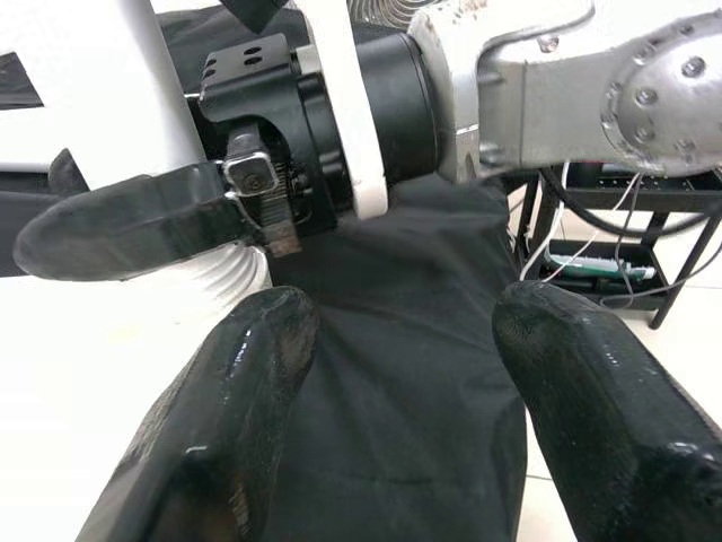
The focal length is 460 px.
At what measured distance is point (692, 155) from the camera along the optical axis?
0.13m

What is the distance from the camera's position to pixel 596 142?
135 millimetres

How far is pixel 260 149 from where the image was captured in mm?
113

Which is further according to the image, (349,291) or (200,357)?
(349,291)

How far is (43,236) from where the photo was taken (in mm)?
113

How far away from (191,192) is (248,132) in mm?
22

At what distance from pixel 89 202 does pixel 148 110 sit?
0.096ft

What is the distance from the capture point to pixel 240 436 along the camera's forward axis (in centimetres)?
5.8

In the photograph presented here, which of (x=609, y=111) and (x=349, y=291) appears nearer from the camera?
(x=609, y=111)

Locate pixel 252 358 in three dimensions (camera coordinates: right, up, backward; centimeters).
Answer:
(-1.7, -1.3, -6.7)

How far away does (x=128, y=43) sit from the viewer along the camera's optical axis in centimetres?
11.5

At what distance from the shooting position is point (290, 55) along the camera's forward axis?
13.2cm

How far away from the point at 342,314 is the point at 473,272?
65mm

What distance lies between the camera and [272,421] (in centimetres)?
7.1

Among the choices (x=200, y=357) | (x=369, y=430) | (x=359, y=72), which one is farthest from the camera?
(x=369, y=430)

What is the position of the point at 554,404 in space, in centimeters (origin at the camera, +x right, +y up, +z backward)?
(3.1, -2.2, -7.5)

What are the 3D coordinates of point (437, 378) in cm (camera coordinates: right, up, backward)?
(2.7, -4.1, -17.4)

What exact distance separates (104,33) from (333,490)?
144 millimetres

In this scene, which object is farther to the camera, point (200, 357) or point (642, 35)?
point (642, 35)

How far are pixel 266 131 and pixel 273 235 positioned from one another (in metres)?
0.03

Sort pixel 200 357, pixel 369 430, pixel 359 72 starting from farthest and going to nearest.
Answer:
pixel 369 430
pixel 359 72
pixel 200 357

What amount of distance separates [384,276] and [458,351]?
0.05 m

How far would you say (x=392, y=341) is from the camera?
0.19m
